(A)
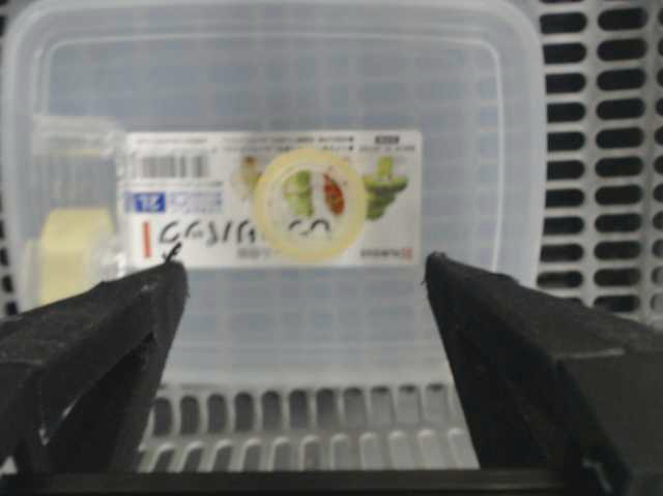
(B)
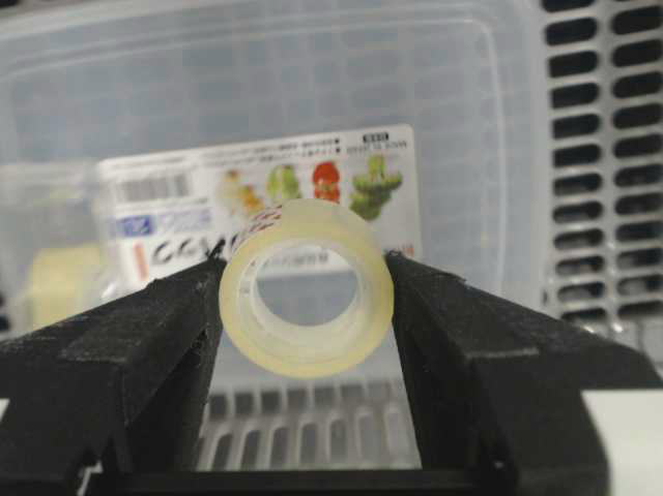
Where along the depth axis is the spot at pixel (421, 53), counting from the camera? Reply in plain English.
The depth is 22.8 centimetres.

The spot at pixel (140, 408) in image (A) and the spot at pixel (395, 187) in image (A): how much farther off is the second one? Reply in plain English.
About 12.1 centimetres further away.

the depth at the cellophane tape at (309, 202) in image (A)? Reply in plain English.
26.0 centimetres from the camera.

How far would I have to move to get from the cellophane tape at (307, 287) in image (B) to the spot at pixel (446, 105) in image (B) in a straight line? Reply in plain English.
I'd say 8.8 centimetres.

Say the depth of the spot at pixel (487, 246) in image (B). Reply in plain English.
Roughly 25.2 centimetres from the viewpoint.

